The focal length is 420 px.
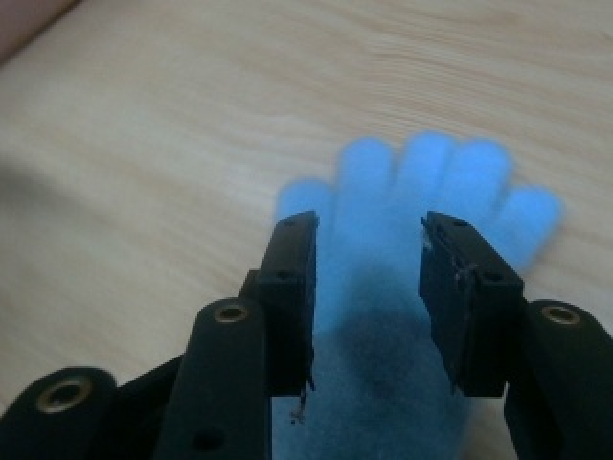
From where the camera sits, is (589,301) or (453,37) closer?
(589,301)

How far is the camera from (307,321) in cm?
7.8

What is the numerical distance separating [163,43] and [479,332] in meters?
0.205

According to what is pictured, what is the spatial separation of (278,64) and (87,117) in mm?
90

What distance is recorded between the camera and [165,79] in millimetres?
197

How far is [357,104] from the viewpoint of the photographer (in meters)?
0.171

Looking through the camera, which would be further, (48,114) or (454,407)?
(48,114)

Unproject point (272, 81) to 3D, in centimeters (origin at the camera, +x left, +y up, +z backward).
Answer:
(1.4, 6.6, -18.5)

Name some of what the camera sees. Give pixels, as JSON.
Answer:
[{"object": "light blue glove", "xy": [412, 288]}]

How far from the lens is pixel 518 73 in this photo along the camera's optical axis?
0.166m

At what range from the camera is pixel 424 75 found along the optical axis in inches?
6.82

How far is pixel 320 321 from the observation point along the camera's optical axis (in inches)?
4.29

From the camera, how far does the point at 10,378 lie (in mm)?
139

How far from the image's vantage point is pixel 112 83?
0.201 metres

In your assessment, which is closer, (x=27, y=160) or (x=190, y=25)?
(x=27, y=160)

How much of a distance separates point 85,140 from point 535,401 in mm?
192

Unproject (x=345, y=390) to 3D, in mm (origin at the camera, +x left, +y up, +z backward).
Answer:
(-9, -37, -97)

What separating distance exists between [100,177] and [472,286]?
0.156m
